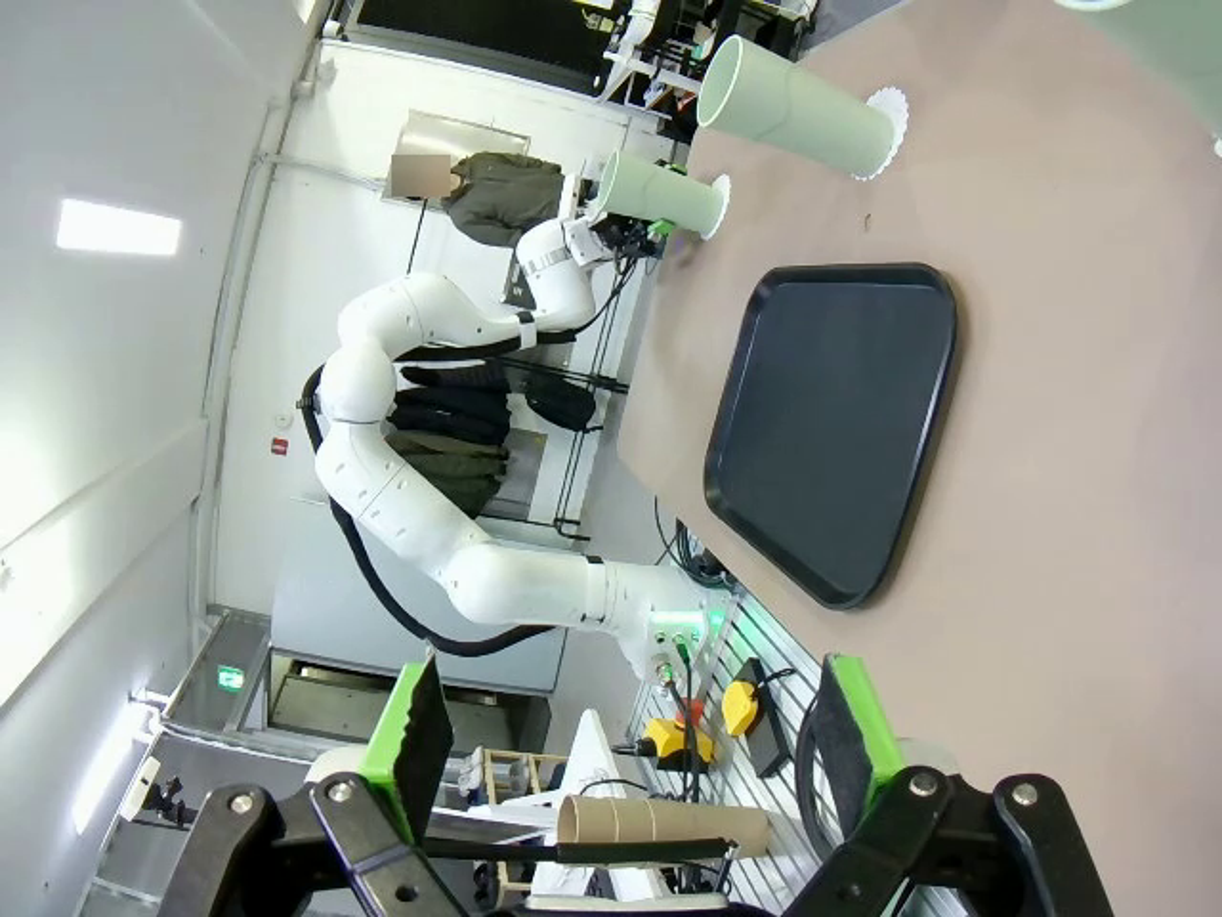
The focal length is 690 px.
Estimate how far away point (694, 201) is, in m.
0.89
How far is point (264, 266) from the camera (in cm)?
388.6
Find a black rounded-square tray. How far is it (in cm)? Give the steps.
Pixel: (841, 430)
Edge pixels: (786, 573), (872, 263)
Span in pixels = √((872 − 786)² + (573 − 263)²) = 322 px
Actual span ≈ 26.5 cm
Distance from the camera = focal length × actual span / span in pixels = 690 × 26.5 / 322 = 56.8 cm
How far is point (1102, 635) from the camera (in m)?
0.28
